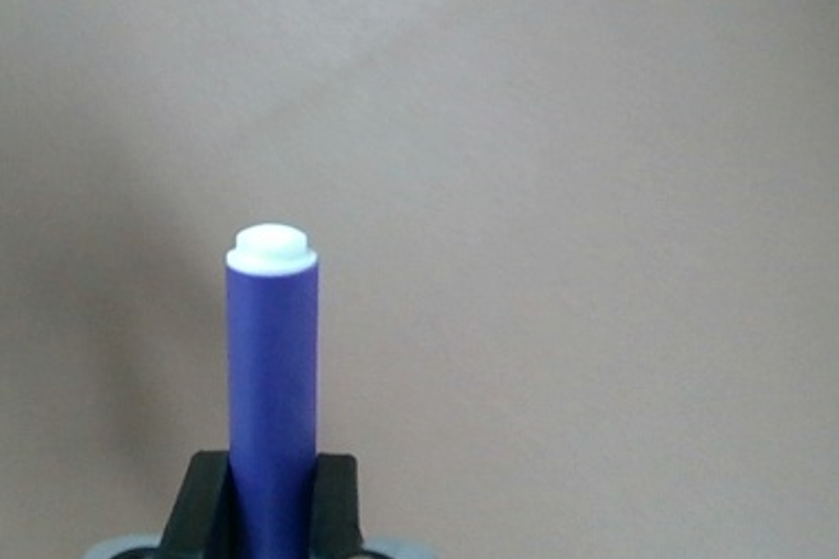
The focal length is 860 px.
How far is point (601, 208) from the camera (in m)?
0.367
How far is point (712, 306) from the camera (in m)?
0.377
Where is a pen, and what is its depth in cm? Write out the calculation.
Position in the image: (272, 350)
Edges: (228, 463), (314, 463)
Apparent size = 314 - 228 = 86 px
True size ~ 1.5 cm
Distance = focal length * true size / apparent size = 860 * 1.5 / 86 = 15.0 cm
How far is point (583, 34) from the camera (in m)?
0.359
